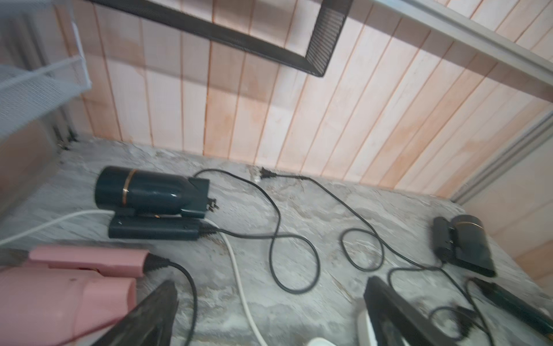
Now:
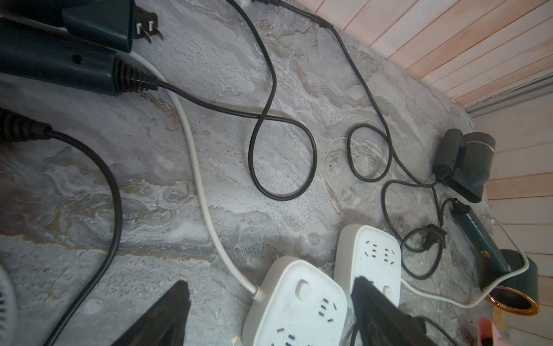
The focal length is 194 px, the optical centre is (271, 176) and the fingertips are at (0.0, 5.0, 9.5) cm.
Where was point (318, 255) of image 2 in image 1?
[342, 344]
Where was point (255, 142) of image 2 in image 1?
[272, 254]
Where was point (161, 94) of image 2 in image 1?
[217, 235]
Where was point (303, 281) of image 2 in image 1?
out of view
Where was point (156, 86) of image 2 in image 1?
[216, 231]
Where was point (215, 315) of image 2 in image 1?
out of view
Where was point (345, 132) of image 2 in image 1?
[338, 237]
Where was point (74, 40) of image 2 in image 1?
[183, 219]
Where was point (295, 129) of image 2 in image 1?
[299, 241]
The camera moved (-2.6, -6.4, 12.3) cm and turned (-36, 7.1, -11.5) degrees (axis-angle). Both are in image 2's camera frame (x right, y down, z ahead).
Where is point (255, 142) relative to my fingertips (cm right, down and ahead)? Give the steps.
Same point in image 1: (272, 254)
Lens distortion: small, but non-square pixels can throw off triangulation
Estimated depth ≈ 22.5 cm
Right of the camera ≈ -1.9 cm
Down from the camera ≈ -3.7 cm
From the fingertips = (right, down, depth) − fingertips = (-1.9, -3.7, 22.5) − (0.0, 5.0, 9.5) = (-1.9, -8.7, 13.0) cm
If I closed now, would that point be between the fingertips? no
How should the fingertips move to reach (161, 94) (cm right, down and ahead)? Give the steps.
Same point in image 1: (217, 235)
Lens distortion: small
Without the rotation = (217, 235) rotated by (36, -7.1, 11.5) degrees = (189, 93)
Parallax in x = 189 − 161 = 28 px
Pixels from centre = 189 − 271 = -82 px
Depth = (focal length × move right − pixels from centre × move ahead) / parallax = (194 × (-2.6) − (-82) × 12.3) / 28 = (-504.4 − (-1008.6)) / 28 = 504.2 / 28 = 18.0 cm
Right of the camera ≈ -10.1 cm
Down from the camera ≈ -7.2 cm
From the fingertips = (right, down, depth) − fingertips = (-10.1, -7.2, 18.0) − (0.0, 5.0, 9.5) = (-10.1, -12.2, 8.5) cm
If I closed now, would that point be between the fingertips? no
